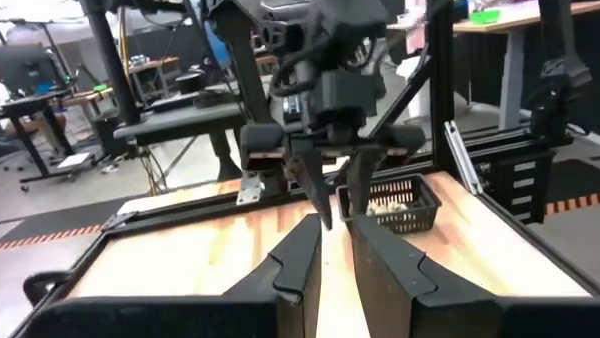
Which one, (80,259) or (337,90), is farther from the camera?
(80,259)

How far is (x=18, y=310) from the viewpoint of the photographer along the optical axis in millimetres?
1870

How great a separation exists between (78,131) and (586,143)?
18.778ft

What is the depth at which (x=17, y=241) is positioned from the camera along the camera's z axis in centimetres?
266.8

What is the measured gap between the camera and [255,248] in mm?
561

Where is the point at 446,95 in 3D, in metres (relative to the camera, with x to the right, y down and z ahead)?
(0.279, -0.140, 0.609)

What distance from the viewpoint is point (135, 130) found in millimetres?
972

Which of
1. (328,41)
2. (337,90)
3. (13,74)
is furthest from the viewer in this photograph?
(13,74)

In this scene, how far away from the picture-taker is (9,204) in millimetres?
3469

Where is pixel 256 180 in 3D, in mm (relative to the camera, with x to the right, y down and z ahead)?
(-101, 27, 758)

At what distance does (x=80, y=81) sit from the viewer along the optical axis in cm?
443.8

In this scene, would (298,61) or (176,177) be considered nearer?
(298,61)

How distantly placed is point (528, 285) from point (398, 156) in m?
0.230

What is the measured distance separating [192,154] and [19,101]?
75.37 inches

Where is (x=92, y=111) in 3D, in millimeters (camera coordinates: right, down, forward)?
(-2784, -771, 4391)

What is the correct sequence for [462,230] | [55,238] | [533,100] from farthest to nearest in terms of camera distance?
[55,238] → [533,100] → [462,230]

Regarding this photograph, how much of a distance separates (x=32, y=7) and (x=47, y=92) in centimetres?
121.9

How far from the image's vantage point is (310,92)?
1.029ft

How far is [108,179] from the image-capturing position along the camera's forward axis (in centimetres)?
361.2

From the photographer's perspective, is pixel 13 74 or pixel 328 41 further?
pixel 13 74

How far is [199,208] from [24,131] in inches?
166.53

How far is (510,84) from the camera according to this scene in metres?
2.098

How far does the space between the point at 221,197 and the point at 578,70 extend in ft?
2.486
